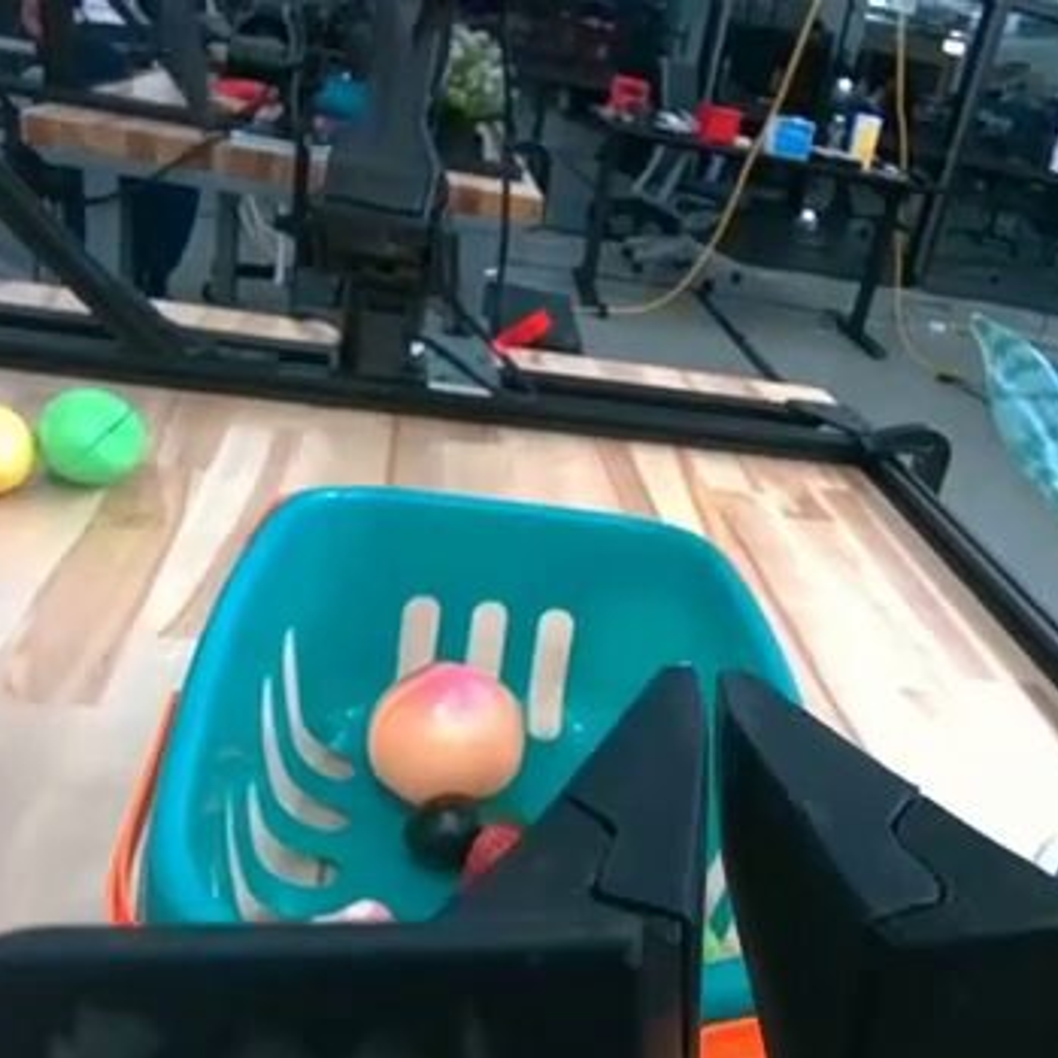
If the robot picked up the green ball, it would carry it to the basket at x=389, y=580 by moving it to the right in the frame.
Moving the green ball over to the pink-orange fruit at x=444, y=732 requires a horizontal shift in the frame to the right.
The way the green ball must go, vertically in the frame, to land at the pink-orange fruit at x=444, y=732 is down.
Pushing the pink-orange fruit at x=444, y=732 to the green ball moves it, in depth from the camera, farther
